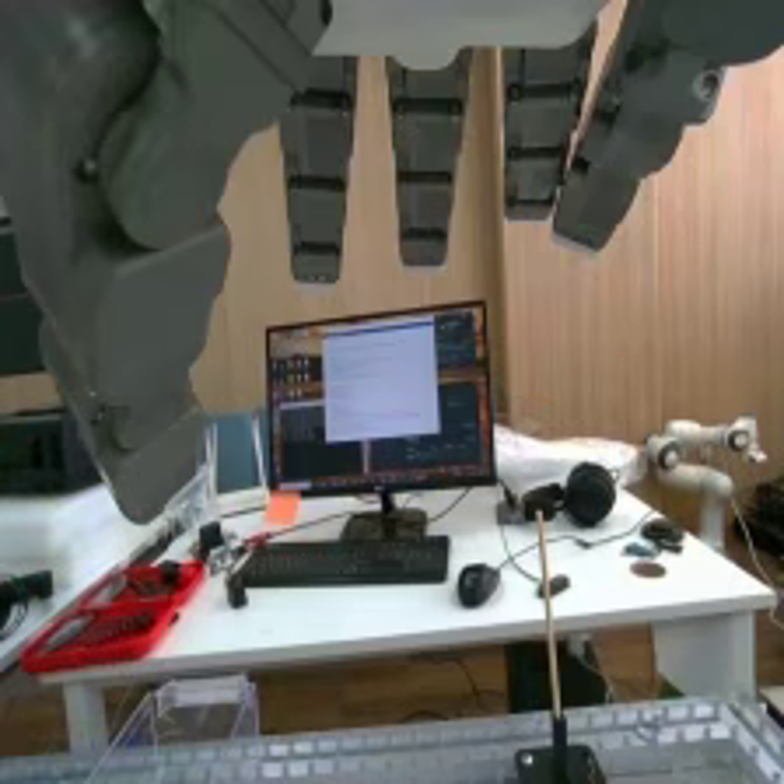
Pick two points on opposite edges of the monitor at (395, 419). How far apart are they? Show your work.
Actual span: about 53.0 cm
Opposite edges: (269, 432), (492, 410)
Span in the image = sqrt((492 - 269)^2 + (432 - 410)^2) = 224 px
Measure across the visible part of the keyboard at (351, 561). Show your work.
Actual span: about 42.3 cm
Opposite edges: (242, 565), (445, 559)
Span in the image = sqrt((445 - 242)^2 + (565 - 559)^2) = 203 px
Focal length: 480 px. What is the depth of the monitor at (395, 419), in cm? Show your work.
Depth = focal length * actual span / span in the image = 480 * 53.0 / 224 = 113.6 cm
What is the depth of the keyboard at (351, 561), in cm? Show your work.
Depth = focal length * actual span / span in the image = 480 * 42.3 / 203 = 100.0 cm
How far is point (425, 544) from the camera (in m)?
1.004
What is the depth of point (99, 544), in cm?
110.5
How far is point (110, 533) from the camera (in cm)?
114.5
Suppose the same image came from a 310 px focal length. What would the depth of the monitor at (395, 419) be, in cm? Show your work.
Depth = focal length * actual span / span in the image = 310 * 53.0 / 224 = 73.3 cm
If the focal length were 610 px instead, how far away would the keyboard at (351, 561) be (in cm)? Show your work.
Depth = focal length * actual span / span in the image = 610 * 42.3 / 203 = 127.1 cm
